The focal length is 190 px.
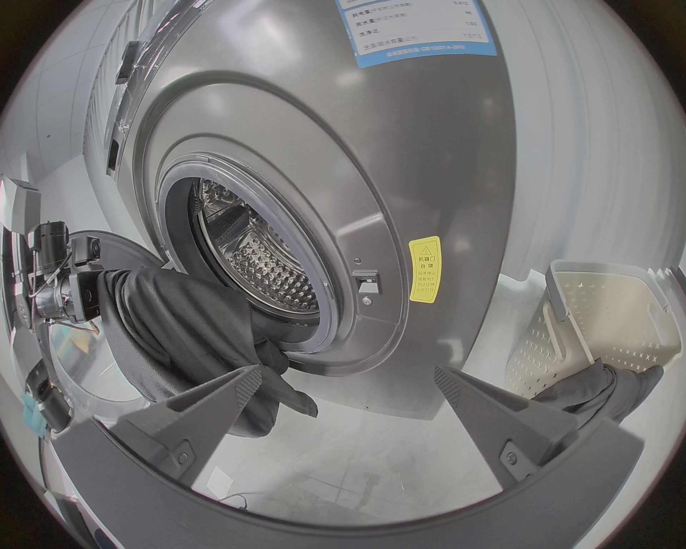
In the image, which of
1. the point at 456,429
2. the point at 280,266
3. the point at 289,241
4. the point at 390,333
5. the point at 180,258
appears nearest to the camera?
the point at 289,241

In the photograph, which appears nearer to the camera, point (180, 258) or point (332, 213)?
point (332, 213)

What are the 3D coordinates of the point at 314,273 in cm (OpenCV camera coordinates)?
(-2.6, 0.0, 16.4)

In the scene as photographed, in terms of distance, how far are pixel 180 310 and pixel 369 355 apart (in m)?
0.242

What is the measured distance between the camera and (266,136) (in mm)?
101

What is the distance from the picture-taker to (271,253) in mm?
578

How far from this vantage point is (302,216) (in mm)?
136

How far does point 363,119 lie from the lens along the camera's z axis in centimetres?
7.6

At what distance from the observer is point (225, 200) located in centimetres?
45.8

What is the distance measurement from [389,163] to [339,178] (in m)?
0.032

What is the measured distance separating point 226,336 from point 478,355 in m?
0.650

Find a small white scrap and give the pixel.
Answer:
(218,483)

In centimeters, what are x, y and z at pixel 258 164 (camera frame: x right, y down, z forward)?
(-6.4, -8.2, 12.0)

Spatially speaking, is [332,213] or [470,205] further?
[332,213]

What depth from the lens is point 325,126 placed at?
0.085 m

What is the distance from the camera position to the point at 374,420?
1.379 feet

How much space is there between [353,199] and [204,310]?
0.217 m

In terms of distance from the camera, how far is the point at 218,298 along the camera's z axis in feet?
0.675
